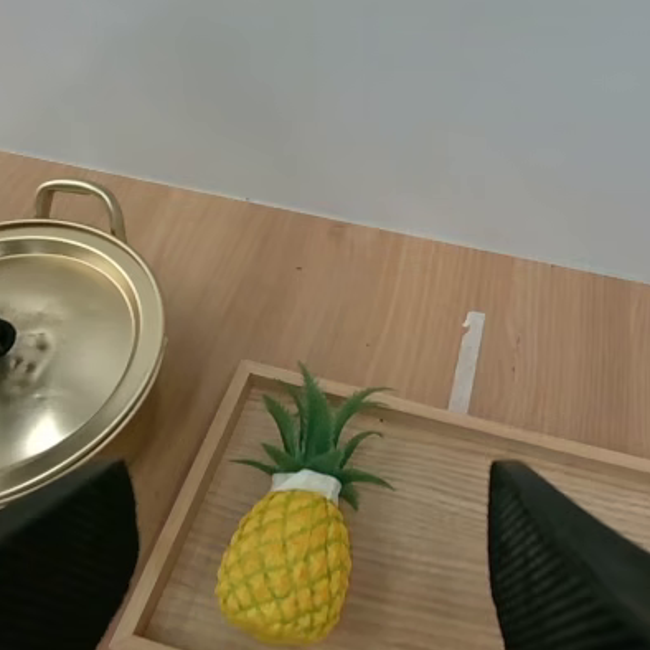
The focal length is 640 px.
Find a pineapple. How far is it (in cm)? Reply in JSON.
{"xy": [286, 561], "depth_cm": 26.8}
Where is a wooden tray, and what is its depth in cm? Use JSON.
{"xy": [414, 637], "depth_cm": 30.6}
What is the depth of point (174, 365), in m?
0.400
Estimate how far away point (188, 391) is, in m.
0.389
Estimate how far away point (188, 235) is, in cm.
46.5
